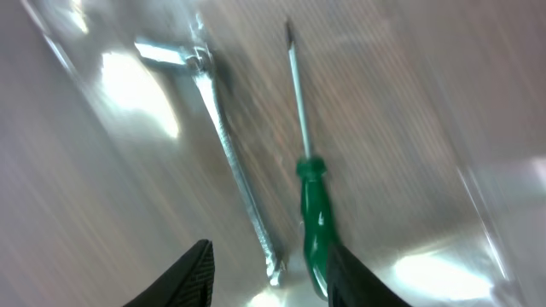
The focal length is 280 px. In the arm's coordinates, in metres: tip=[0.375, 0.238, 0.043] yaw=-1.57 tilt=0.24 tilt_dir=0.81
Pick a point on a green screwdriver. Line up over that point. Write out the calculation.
Green screwdriver: pixel (321, 234)
Where the gripper would land: (289, 189)
Offset right in the picture ≈ 0.018 m
Offset up in the picture ≈ -0.020 m
Picture right, in the arm's axes = (cos(yaw), sin(yaw)) = (cos(-1.57), sin(-1.57)) = (0.001, -1.000)
Picture up, in the arm's axes = (-sin(yaw), cos(yaw)) = (1.000, 0.001)
Move = offset right × picture right + offset up × picture up = 0.018 × (0.001, -1.000) + (-0.020) × (1.000, 0.001) = (-0.020, -0.018) m
Goal = tip + move = (0.375, 0.238) + (-0.020, -0.018) = (0.355, 0.220) m
Distance to move = √((-0.020)² + (-0.018)²) = 0.027 m
Already lined up (within 0.02 m)? 0.027 ≥ 0.02, so no
